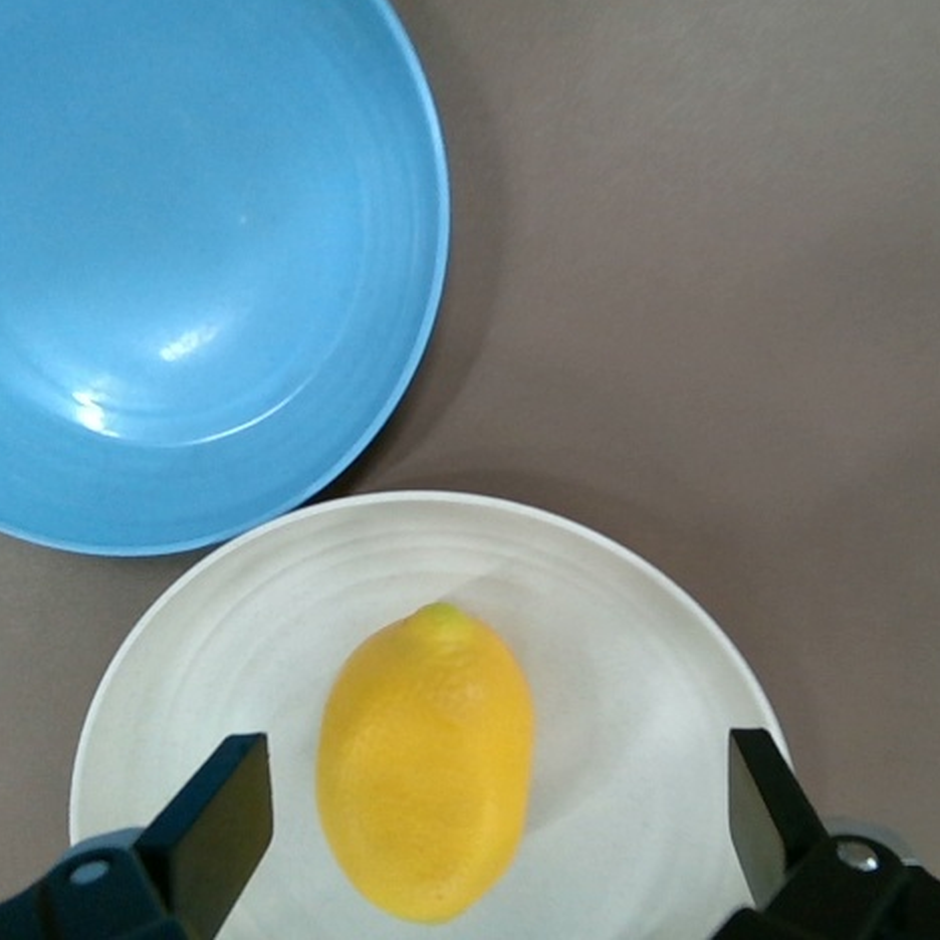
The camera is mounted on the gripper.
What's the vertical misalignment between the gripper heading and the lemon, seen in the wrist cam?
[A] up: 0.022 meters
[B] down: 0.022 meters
B
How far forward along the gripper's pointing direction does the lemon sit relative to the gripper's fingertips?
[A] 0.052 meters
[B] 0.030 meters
B
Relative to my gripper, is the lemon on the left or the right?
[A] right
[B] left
B
